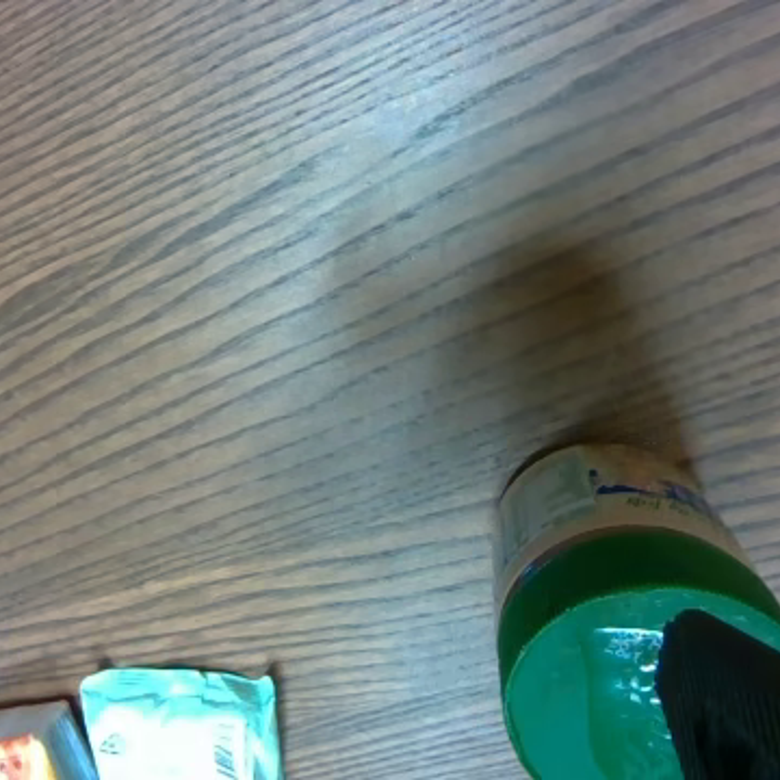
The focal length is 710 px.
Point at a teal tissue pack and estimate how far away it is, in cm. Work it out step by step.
Position in the image: (178, 726)
Edge pixels: (83, 722), (278, 722)
Size in the image = 278 − 83 = 195 px
Physical size ≈ 7.9 cm
Distance from the camera = focal length × physical size ÷ size in the image = 710 × 7.9 ÷ 195 = 28.8 cm
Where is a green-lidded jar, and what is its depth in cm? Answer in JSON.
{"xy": [627, 631], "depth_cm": 13.4}
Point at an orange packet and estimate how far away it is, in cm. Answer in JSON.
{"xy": [20, 746], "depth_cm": 27.2}
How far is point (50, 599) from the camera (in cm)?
28.2
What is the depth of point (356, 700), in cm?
26.6
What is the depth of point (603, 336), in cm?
21.0
